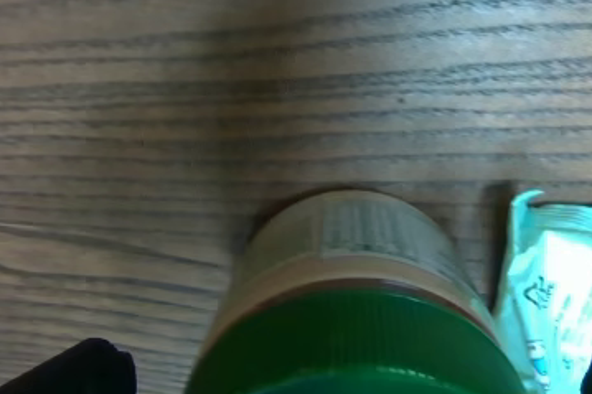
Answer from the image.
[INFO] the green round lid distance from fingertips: 0.02 meters
